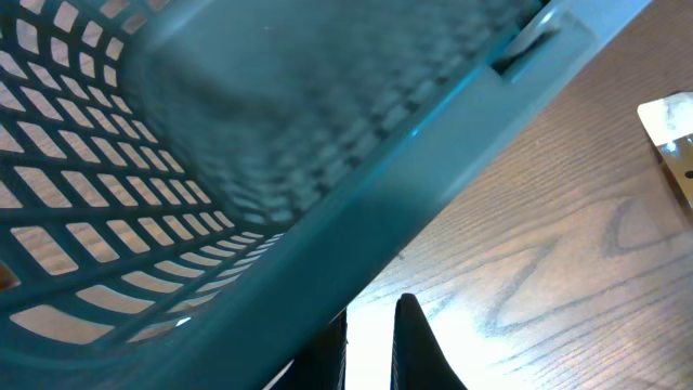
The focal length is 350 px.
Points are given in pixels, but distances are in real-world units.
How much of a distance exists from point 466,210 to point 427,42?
0.164 meters

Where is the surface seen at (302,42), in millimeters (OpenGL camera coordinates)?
(-43, 143, -330)

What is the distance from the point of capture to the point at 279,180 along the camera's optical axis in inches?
12.71

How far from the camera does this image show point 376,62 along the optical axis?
1.083ft

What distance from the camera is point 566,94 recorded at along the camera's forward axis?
34.7 centimetres

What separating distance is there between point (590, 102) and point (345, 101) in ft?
0.798

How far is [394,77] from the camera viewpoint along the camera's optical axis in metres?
0.329

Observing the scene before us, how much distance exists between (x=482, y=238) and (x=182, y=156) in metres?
0.291

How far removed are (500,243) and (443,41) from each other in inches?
7.84

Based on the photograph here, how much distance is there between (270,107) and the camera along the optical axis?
1.069 feet

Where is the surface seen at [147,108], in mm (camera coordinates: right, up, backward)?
(-186, 80, -324)

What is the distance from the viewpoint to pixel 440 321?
13.01 inches

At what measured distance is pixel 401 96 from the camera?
328 mm

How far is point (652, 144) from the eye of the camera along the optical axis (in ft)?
1.120

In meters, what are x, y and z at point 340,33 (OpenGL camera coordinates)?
(-0.008, 0.153, -0.331)

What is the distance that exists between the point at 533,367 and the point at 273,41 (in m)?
0.391

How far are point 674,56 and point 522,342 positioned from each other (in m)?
0.321

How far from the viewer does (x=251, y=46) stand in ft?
1.075
